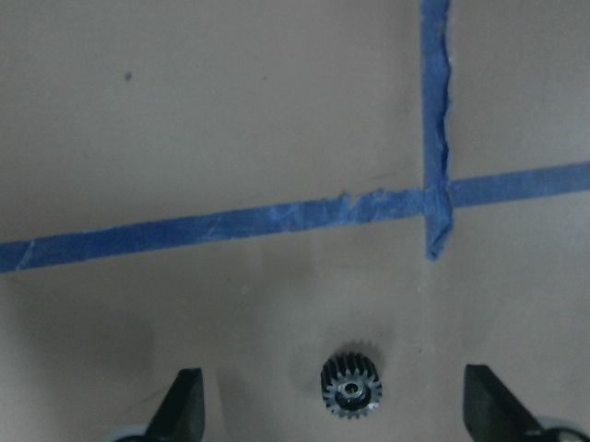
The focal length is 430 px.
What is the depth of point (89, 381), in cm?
15.9
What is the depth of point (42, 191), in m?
0.14
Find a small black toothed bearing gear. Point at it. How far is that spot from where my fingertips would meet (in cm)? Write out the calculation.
Where the fingertips would meet: at (330, 375), depth ≈ 16.0 cm
Small black toothed bearing gear: at (351, 384), depth ≈ 15.9 cm
Forward = object depth - fingertip depth = 15.9 - 16.0 = -0.1 cm
Right of the fingertips ≈ 0.8 cm
Down from the fingertips ≈ 0.3 cm
Straight-line distance = sqrt(forward^2 + right^2 + down^2) = sqrt((-0.1)^2 + 0.8^2 + 0.3^2) = 0.9 cm
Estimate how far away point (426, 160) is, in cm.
14.1
